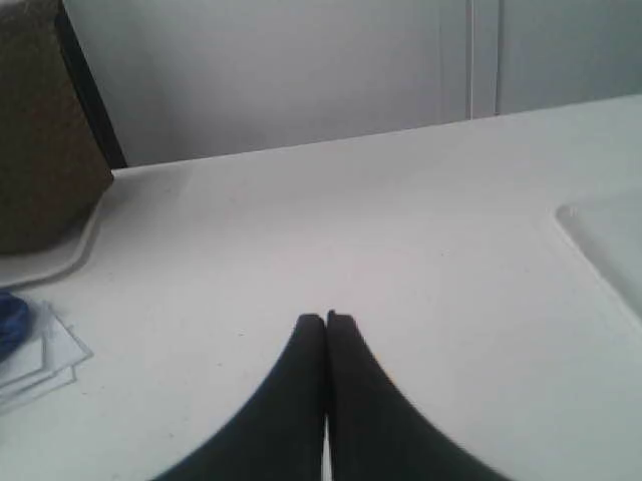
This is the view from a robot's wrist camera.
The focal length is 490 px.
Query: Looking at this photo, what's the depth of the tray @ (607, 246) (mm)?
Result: Maybe 420 mm.
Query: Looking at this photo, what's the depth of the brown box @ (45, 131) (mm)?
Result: Maybe 527 mm.
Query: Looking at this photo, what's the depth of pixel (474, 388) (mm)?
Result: Maybe 312 mm.
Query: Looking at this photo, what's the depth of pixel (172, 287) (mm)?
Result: Maybe 454 mm.
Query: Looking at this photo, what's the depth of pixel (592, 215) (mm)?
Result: Maybe 462 mm.
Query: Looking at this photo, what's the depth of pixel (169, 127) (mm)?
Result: Maybe 1067 mm.
